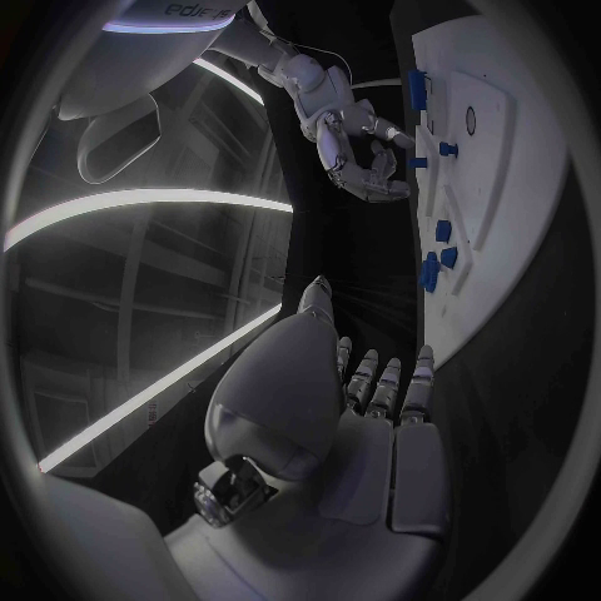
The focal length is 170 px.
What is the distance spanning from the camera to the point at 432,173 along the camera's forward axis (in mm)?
182

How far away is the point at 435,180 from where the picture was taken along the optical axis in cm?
18.6

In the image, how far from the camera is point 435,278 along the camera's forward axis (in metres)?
0.20
